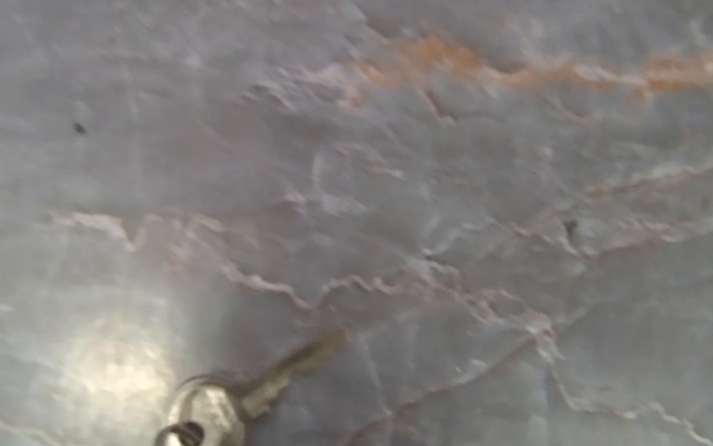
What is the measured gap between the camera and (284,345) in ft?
0.312

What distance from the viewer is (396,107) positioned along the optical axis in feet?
0.304

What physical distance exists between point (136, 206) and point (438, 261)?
58 mm

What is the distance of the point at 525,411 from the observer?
102mm

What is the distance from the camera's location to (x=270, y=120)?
9.0 centimetres

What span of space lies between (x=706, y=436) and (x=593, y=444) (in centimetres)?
2.5

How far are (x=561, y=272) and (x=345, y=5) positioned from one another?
0.208ft

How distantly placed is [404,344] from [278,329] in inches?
0.98

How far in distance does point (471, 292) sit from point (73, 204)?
7.7 centimetres

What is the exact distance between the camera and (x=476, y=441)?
102 mm

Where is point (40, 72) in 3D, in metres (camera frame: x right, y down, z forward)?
(-0.056, -0.025, 0.085)

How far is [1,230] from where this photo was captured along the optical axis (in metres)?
0.087

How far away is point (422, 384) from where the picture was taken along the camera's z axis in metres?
0.099

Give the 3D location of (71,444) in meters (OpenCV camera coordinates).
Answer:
(-0.055, 0.040, 0.093)

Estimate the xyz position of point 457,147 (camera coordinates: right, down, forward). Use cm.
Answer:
(1.9, -1.3, 9.5)

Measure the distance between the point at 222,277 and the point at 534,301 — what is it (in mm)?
61

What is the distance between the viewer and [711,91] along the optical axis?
99 millimetres

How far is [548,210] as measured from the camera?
0.098 m
